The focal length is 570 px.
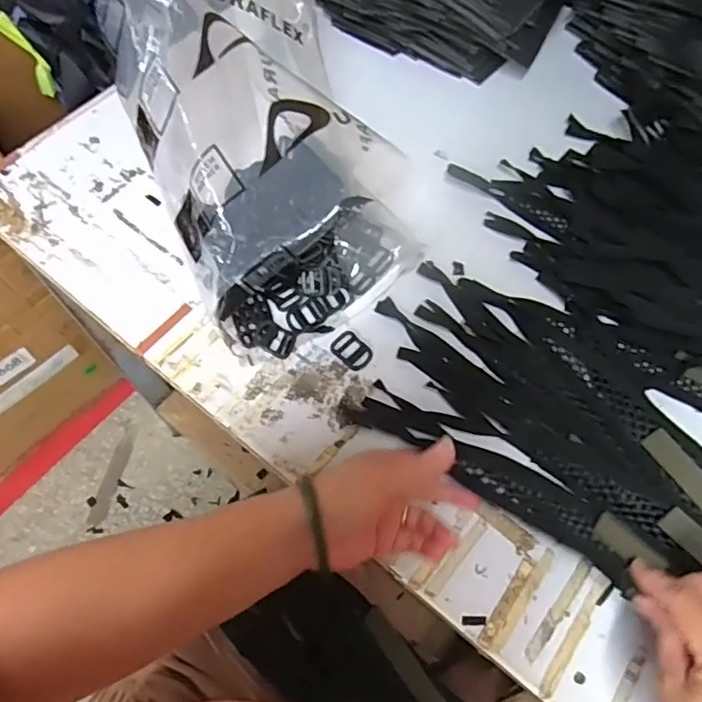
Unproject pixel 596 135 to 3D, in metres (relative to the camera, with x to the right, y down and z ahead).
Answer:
(0.269, -0.236, 0.620)

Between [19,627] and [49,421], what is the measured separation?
923mm

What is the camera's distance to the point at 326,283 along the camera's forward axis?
1.731 ft

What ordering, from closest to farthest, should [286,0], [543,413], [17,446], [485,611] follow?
[485,611], [543,413], [286,0], [17,446]

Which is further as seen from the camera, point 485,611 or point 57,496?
point 57,496

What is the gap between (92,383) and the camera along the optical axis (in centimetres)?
113.0

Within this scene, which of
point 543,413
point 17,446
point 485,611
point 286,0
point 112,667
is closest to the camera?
point 112,667

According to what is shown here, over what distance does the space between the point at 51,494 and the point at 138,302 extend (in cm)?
82.5

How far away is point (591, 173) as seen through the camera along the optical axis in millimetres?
577

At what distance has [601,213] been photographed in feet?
1.790

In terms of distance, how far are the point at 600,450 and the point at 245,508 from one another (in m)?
0.292

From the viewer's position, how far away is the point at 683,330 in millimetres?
488

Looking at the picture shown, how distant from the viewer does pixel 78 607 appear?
310 millimetres

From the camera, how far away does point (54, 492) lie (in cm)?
115.3

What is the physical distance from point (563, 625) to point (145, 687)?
1.077 ft

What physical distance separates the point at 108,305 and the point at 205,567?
0.276 m

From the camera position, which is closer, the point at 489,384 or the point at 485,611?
the point at 485,611

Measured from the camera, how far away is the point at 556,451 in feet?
1.544

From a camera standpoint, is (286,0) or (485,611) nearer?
(485,611)

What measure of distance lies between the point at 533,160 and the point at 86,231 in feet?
1.529

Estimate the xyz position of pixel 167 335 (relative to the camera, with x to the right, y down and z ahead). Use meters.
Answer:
(-0.166, -0.014, 0.512)

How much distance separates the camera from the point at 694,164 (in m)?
0.554

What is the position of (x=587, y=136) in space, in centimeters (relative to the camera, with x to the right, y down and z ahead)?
(26.0, -23.6, 62.2)
